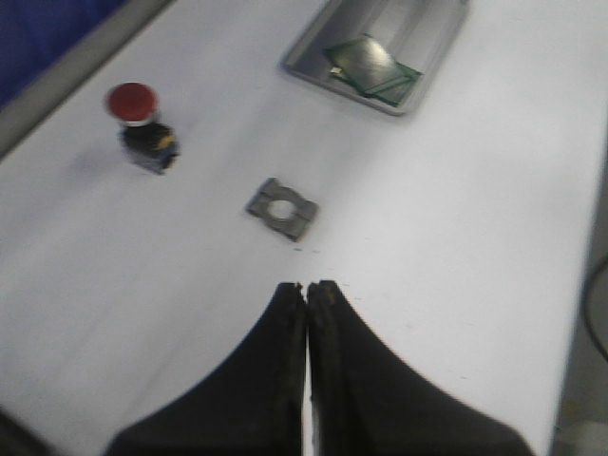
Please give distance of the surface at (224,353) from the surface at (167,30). They're about 36.9 cm apart.
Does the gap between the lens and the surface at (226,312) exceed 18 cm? Yes
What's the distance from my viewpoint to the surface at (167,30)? Estimated at 52.5 cm.
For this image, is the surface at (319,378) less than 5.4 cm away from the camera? No
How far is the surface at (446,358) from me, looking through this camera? Roughly 34.3 cm from the viewpoint.
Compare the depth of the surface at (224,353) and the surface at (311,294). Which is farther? I'd go with the surface at (224,353).
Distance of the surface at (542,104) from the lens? Around 49.0 cm.
